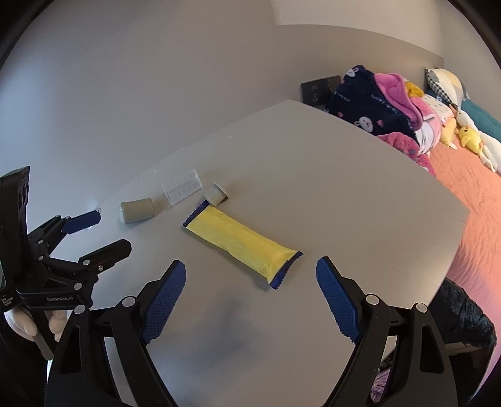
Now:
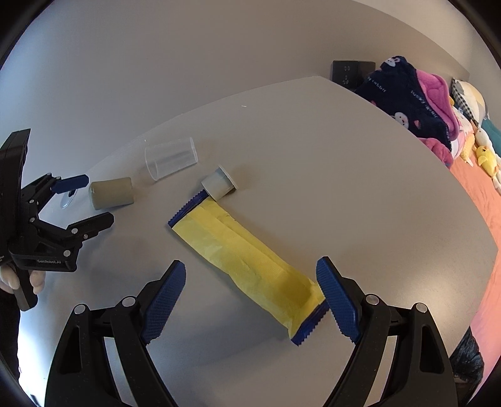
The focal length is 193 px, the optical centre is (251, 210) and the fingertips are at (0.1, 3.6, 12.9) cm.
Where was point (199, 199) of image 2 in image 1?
[203, 206]
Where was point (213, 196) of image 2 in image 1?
[213, 203]
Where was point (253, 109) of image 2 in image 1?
[239, 138]
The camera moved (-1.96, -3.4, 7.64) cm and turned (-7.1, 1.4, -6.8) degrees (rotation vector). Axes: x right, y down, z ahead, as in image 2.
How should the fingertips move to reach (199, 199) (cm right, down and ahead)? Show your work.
Same point in image 1: (203, 206)
Lens distortion: small
Corrected for the turn = (203, 206) rotated by (7.1, -1.4, 6.8) degrees = (200, 176)
Shift in y = 176 − 199 = -23 px
Pixels from centre = 176 − 210 = -34 px
Depth = (focal length × move down − pixels from centre × move ahead) ÷ shift = (193 × (-3.4) − (-34) × 7.64) ÷ (-23) = (-656.2 − (-259.76)) ÷ (-23) = -396.44 ÷ (-23) = 17.2 cm
Right of the camera ≈ -4.8 cm
Down from the camera ≈ -1.1 cm
Offset = (right, down, depth) − fingertips = (-4.8, -1.1, 17.2) − (0.1, 3.6, 12.9) = (-4.9, -4.7, 4.3) cm
Between the fingers? no
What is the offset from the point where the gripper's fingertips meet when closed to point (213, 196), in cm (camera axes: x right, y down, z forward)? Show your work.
Same point in image 1: (213, 203)
Lens distortion: small
Corrected for the turn = (213, 203) rotated by (7.1, -1.4, 6.8) degrees = (210, 174)
Shift in y = 174 − 196 = -22 px
Pixels from centre = 174 − 210 = -36 px
Depth = (focal length × move down − pixels from centre × move ahead) ÷ shift = (193 × (-3.4) − (-36) × 7.64) ÷ (-22) = (-656.2 − (-275.04)) ÷ (-22) = -381.16 ÷ (-22) = 17.3 cm
Right of the camera = (x − centre x) × depth ÷ focal length = (213 − 251) × 17.3 ÷ 193 = -3.4 cm
Down from the camera = (y − centre y) × depth ÷ focal length = (196 − 210) × 17.3 ÷ 193 = -1.3 cm
Offset = (right, down, depth) − fingertips = (-3.4, -1.3, 17.3) − (0.1, 3.6, 12.9) = (-3.5, -4.9, 4.4) cm
Between the fingers? no
